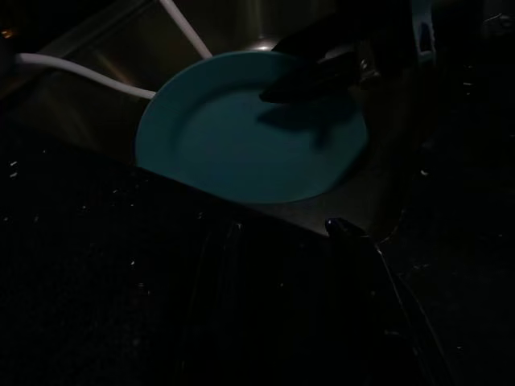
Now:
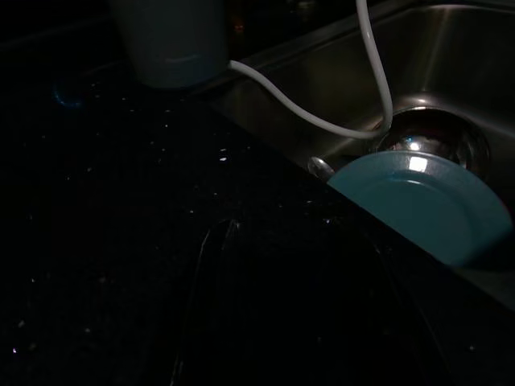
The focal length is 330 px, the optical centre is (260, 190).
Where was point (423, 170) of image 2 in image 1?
hidden
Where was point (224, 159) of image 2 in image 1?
[14, 175]
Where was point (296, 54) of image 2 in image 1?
[107, 29]
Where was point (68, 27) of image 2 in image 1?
out of view
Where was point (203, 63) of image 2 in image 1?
out of view
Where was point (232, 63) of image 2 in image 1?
[23, 56]
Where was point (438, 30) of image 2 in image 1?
out of view
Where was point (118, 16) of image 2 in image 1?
out of view
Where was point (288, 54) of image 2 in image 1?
[97, 31]
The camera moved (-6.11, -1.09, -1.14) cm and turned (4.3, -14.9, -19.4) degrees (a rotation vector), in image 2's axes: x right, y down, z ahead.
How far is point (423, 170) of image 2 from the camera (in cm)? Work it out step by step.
In image 1: hidden, so can't triangulate
Depth ≈ 42.5 cm
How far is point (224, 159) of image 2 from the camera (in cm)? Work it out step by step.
In image 1: (14, 175)
Lens distortion: small
With the camera's turn undone = (14, 175) rotated by (-4.3, 14.9, 19.4) degrees = (140, 143)
Parallax in x = 140 - 224 = -84 px
Pixels from centre = 140 - 260 = -120 px
Depth = (focal length * move right - pixels from centre * move ahead) / parallax = (330 * (-6.11) - (-120) * (-1.14)) / (-84) = (-2016.3 - 136.8) / (-84) = -2153.1 / (-84) = 25.6 cm
